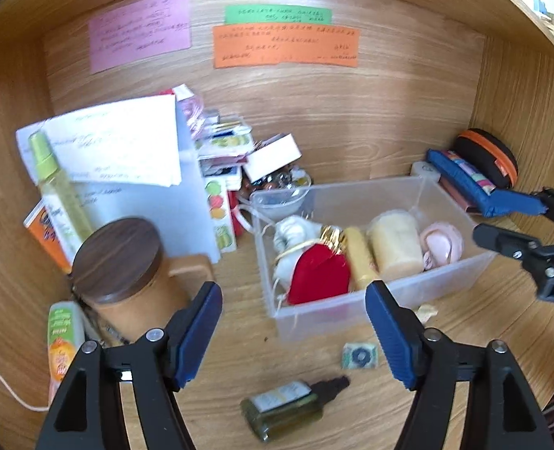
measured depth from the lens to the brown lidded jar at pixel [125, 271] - 15.3cm.
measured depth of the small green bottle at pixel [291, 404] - 14.6cm.
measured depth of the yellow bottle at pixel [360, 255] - 25.6cm.
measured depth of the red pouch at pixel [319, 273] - 22.1cm.
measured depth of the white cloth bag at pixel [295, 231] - 26.2cm.
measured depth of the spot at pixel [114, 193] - 22.5cm.
